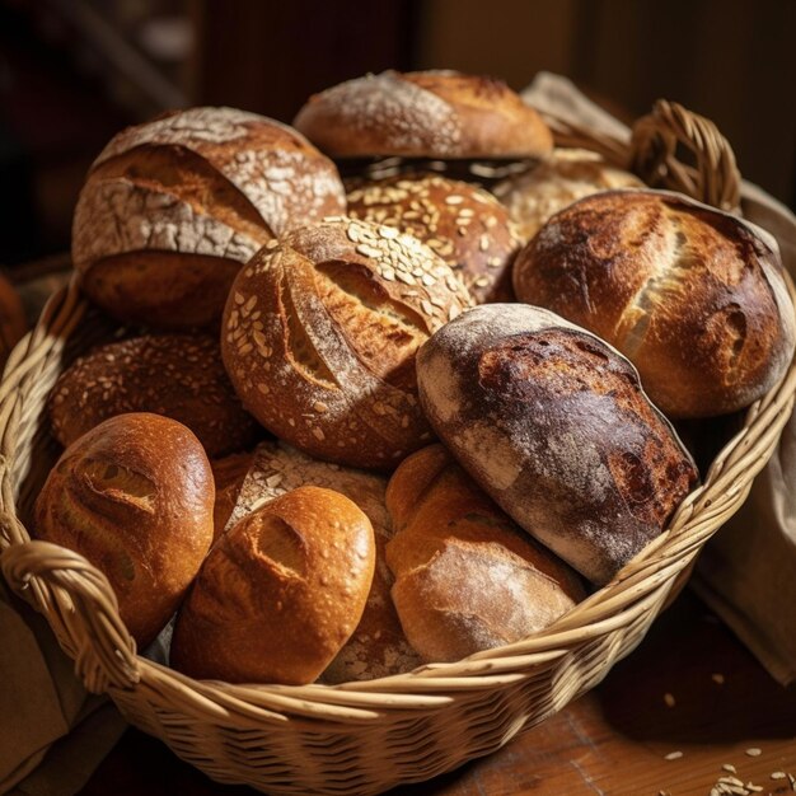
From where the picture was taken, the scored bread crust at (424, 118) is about 94.4 cm away.
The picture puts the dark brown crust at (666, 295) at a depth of 83.8 cm.
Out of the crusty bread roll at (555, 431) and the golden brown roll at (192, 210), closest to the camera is the crusty bread roll.
